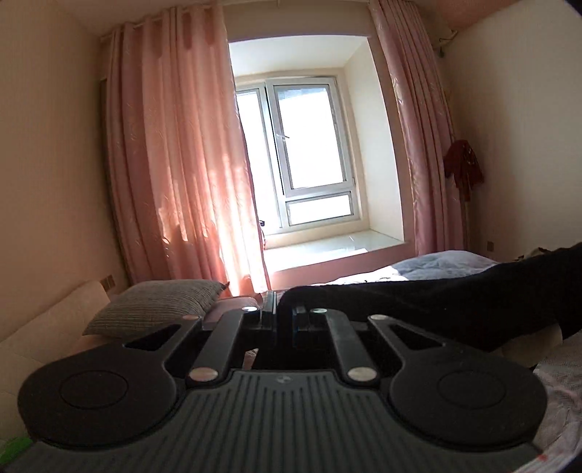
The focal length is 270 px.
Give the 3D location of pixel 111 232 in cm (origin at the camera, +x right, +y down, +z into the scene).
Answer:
(-117.7, -1.5, 159.1)

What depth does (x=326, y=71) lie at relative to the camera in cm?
236.7

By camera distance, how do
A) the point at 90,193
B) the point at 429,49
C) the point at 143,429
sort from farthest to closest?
the point at 429,49, the point at 90,193, the point at 143,429

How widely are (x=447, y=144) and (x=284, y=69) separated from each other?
5.346 feet

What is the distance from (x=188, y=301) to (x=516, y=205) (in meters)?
2.195

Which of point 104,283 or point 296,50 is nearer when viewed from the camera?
point 104,283

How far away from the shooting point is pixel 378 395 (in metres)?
0.053

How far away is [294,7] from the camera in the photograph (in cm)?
165.3

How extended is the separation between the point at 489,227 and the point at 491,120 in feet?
2.880

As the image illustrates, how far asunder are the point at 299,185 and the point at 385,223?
866mm

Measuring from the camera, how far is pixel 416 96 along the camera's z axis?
5.724ft

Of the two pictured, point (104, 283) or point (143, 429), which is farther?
point (104, 283)

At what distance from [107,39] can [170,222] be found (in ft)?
5.313

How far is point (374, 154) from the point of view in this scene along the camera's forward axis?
220.1cm

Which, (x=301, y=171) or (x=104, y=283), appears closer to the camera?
(x=104, y=283)

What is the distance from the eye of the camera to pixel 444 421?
0.040m

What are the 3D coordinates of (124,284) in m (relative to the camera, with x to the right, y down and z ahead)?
(-1.104, 0.342, 1.633)

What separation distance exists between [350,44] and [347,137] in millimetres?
932

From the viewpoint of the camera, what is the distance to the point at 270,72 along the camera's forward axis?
2285mm

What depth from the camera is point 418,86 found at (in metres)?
1.730

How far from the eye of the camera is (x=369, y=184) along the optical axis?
2.419 metres

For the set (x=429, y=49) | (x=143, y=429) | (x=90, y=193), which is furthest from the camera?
(x=429, y=49)

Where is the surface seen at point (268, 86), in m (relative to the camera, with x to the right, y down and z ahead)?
(-0.143, -1.391, 2.299)
